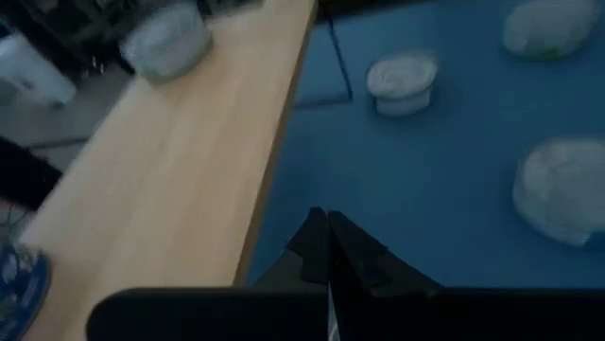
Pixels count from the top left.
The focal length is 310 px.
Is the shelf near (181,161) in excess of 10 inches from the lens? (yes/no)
No.
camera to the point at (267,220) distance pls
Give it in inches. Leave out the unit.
13.4
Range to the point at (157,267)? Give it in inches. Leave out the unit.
6.5
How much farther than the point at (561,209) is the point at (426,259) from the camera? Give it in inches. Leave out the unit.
1.6
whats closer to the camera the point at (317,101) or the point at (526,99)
point at (526,99)
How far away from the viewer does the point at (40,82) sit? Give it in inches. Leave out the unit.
108.9
